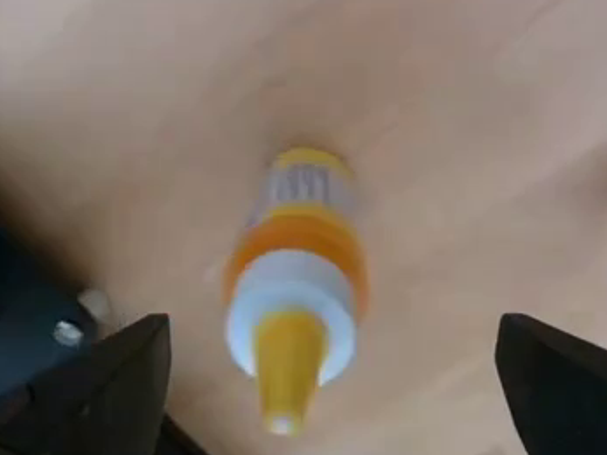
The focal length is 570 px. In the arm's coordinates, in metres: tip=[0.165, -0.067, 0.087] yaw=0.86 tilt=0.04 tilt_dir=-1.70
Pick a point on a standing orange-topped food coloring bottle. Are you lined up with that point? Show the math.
Standing orange-topped food coloring bottle: pixel (294, 289)
Where the gripper would land: (316, 339)
Gap right in the picture ≈ -0.004 m
Gap up in the picture ≈ 0.007 m
Picture right, in the arm's axes = (cos(yaw), sin(yaw)) = (cos(0.86), sin(0.86)) = (0.652, 0.758)
Picture up, in the arm's axes = (-sin(yaw), cos(yaw)) = (-0.758, 0.652)
Move = gap right * picture right + gap up * picture up = -0.004 * (0.652, 0.758) + 0.007 * (-0.758, 0.652) = (-0.008, 0.002) m
Target = tip + move = (0.165, -0.067) + (-0.008, 0.002) = (0.157, -0.065) m
Length of the move = sqrt((-0.008)^2 + 0.002^2) = 0.008 m
Lined up (within 0.02 m)? 0.008 < 0.02, so yes
